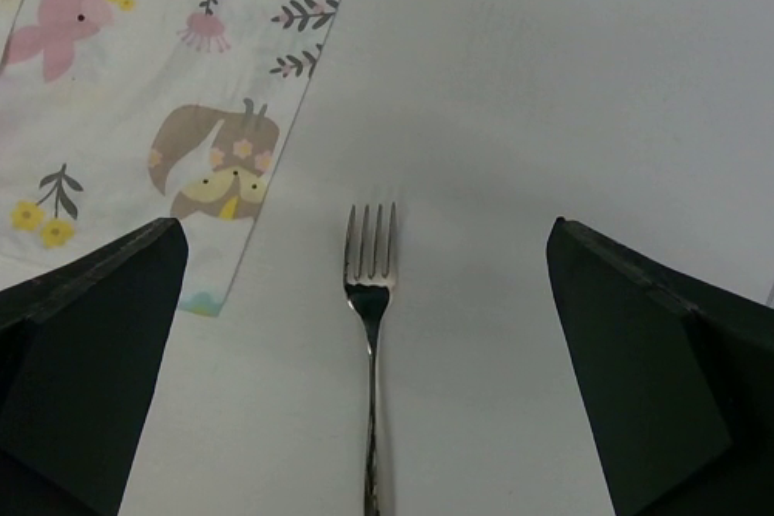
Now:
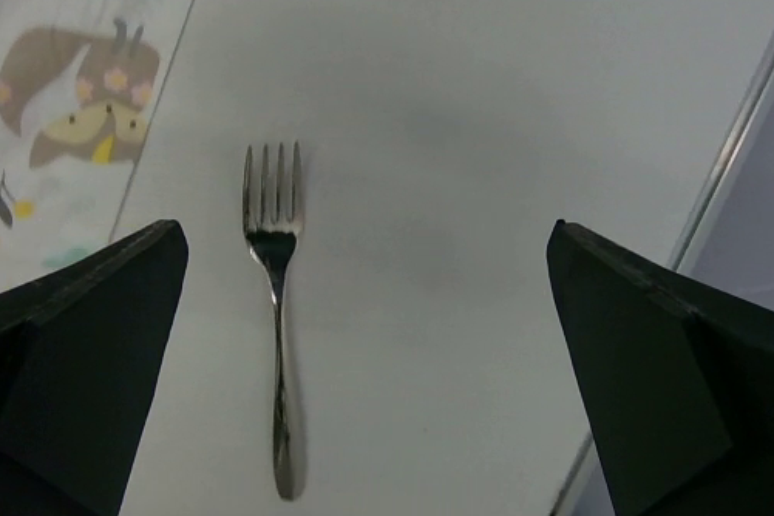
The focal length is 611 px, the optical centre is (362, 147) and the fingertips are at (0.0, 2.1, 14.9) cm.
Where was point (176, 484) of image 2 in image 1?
out of view
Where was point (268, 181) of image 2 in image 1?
[366, 237]
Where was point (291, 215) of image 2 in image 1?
[385, 271]
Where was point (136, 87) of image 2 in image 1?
[259, 155]
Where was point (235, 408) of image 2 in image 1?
[331, 461]
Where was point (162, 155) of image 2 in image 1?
[278, 213]
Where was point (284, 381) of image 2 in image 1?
[376, 436]
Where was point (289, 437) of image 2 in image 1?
[379, 497]
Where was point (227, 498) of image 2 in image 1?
out of view
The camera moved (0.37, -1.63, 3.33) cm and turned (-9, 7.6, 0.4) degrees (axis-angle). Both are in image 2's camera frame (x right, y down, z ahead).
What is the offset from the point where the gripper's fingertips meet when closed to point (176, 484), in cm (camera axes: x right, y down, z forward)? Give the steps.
In image 1: out of view, so can't triangulate
Depth by eye ≈ 28.8 cm
Right of the camera ≈ -8.9 cm
Down from the camera ≈ 16.1 cm
Offset = (right, down, depth) − fingertips = (-8.9, 16.1, 28.8) − (0.0, 2.1, 14.9) = (-8.9, 14.0, 13.9) cm
Would the fingertips close on that exact spot? no
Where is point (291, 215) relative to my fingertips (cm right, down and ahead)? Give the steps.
In image 1: (385, 271)
Lens distortion: small
Corrected for the turn = (385, 271) rotated by (9, -7.6, -0.4) degrees = (304, 174)
Disparity in y = 174 − 215 = -41 px
Pixels from centre = 174 − 147 = 27 px
Depth = (focal length × move down − pixels from centre × move ahead) / disparity = (611 × (-1.63) − 27 × 3.33) / (-41) = (-995.93 − 89.91) / (-41) = -1085.84 / (-41) = 26.5 cm
Right of the camera = (x − centre x) × depth / focal length = (291 − 362) × 26.5 / 611 = -3.1 cm
Down from the camera = (y − centre y) × depth / focal length = (215 − 147) × 26.5 / 611 = 2.9 cm
Offset = (right, down, depth) − fingertips = (-3.1, 2.9, 26.5) − (0.0, 2.1, 14.9) = (-3.1, 0.8, 11.6) cm
Would the fingertips close on that exact spot? no
